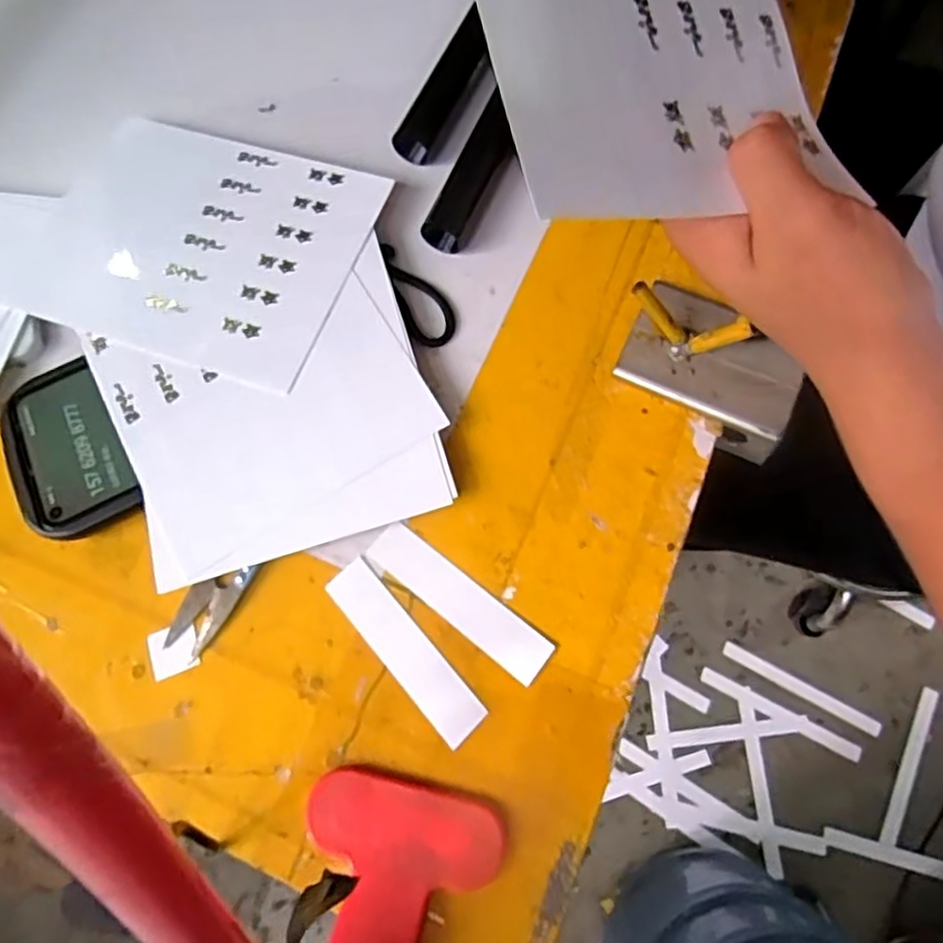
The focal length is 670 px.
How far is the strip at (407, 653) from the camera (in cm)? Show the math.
Edges: (340, 572), (472, 734)
Physical size ~ 8.7 cm
Size in the image = sqrt((472 - 340)**2 + (734 - 572)**2) = 209 px
Depth = focal length * physical size / size in the image = 670 * 8.7 / 209 = 27.9 cm
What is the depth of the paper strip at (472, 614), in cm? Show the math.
Edges: (377, 537), (543, 668)
Physical size ~ 8.9 cm
Size in the image = sqrt((543 - 377)**2 + (668 - 537)**2) = 211 px
Depth = focal length * physical size / size in the image = 670 * 8.9 / 211 = 28.3 cm
